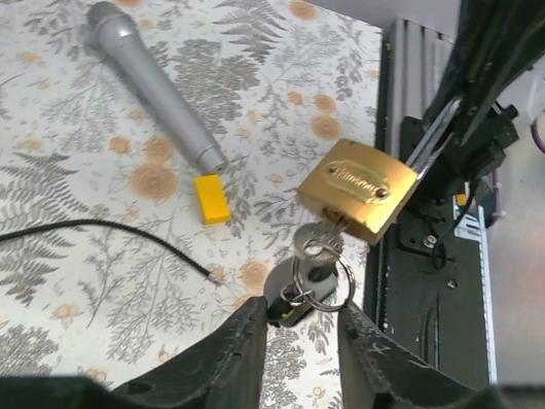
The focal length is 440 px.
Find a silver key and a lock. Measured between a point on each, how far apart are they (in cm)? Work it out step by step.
Silver key: at (313, 243), depth ≈ 13.4 cm
Lock: at (357, 191), depth ≈ 13.5 cm
Difference across the image ≈ 2.1 cm
Depth difference = 13.5 - 13.4 = 0.1 cm
Distance = √(difference across the image² + depth difference²) = √(2.1² + 0.1²) = 2.1 cm
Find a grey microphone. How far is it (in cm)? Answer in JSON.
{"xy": [156, 88], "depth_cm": 46.7}
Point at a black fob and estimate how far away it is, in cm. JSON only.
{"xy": [291, 291], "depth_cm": 13.8}
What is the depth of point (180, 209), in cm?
44.6
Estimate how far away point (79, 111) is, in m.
0.464
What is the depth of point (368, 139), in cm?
56.0
